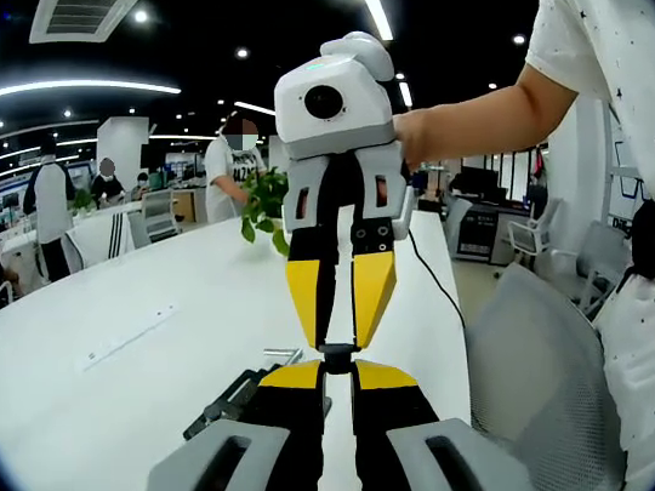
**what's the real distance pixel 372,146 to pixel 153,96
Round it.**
18 feet

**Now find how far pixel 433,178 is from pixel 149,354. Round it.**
17 feet

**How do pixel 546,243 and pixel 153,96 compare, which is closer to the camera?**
pixel 546,243

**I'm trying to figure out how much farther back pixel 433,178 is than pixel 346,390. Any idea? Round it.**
14 feet

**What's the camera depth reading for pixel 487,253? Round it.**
9 feet

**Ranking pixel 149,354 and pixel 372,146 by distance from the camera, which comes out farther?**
pixel 149,354

